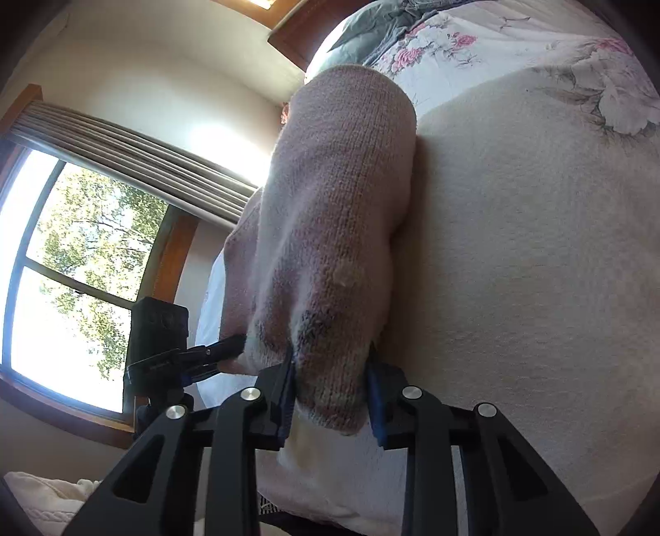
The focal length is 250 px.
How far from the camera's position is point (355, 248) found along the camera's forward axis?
0.376 feet

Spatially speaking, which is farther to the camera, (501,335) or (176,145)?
(176,145)

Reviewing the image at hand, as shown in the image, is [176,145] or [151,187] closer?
[151,187]

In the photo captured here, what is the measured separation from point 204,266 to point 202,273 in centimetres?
4.8

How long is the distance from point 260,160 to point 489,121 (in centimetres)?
181.9

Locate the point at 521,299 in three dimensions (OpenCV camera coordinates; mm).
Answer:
(86, 8, 90)

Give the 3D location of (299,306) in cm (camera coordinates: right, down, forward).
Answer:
(-1.3, 1.2, 11.2)

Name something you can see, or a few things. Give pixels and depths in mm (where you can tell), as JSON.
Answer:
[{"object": "pale floral bedspread", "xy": [536, 247], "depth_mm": 90}, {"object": "grey pillow", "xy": [371, 32]}]

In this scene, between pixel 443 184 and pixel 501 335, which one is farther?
pixel 443 184

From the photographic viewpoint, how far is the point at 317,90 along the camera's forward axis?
15.8cm

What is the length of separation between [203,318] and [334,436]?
0.700 meters

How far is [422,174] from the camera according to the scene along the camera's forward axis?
0.525 ft

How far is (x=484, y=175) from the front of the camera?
0.125 meters

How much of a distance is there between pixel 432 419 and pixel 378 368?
0.035m

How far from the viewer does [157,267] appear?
3.920 feet

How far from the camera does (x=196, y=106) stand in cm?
132.1

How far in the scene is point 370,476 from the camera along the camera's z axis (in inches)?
4.62

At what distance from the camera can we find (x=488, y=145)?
13.0cm
